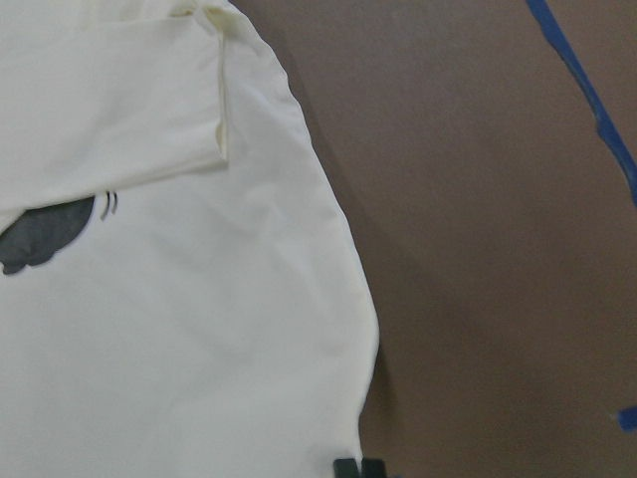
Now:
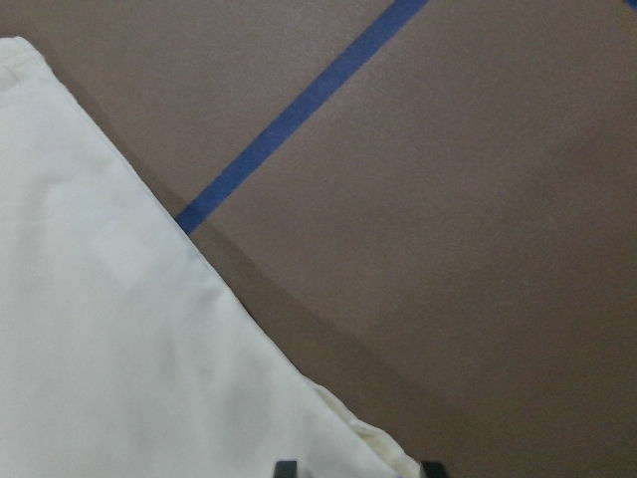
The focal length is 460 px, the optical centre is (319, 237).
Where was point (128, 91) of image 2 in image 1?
out of view
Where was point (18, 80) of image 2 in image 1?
out of view
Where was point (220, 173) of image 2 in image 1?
out of view
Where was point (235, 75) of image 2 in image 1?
out of view
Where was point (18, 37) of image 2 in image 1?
out of view
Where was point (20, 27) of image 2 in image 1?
out of view
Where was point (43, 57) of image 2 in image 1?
out of view
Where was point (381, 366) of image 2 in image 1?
[285, 27]
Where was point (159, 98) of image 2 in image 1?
out of view
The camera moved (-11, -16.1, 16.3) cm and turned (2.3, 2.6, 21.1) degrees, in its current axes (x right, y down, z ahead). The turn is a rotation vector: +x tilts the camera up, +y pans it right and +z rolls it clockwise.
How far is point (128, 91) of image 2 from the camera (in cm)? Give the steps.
Match in image 1: out of view, so can't triangulate
Depth by eye ~ 21.3 cm
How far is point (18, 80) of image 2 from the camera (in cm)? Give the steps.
Match in image 1: out of view, so can't triangulate
Depth by eye ~ 21.8 cm
